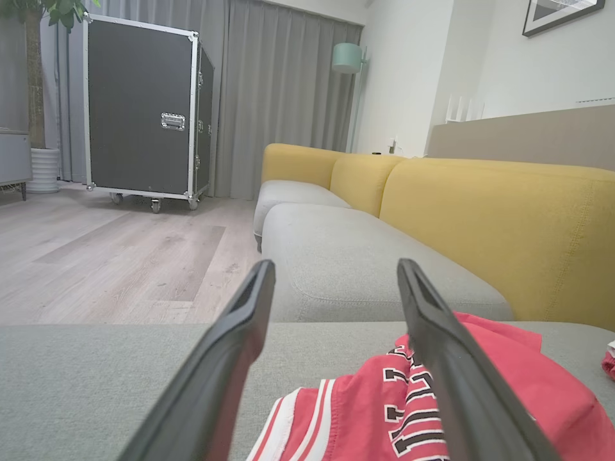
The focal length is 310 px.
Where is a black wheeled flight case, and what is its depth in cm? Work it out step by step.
Position in the image: (142, 109)
Edges: (148, 24), (150, 201)
Span in pixels = sqrt((150 - 148)**2 + (201 - 24)**2) = 177 px
Physical span ~ 119.4 cm
Distance = focal length * physical span / span in pixels = 310 * 119.4 / 177 = 209.1 cm
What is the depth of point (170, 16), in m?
2.930
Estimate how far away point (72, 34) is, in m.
2.702
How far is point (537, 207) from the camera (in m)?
0.780
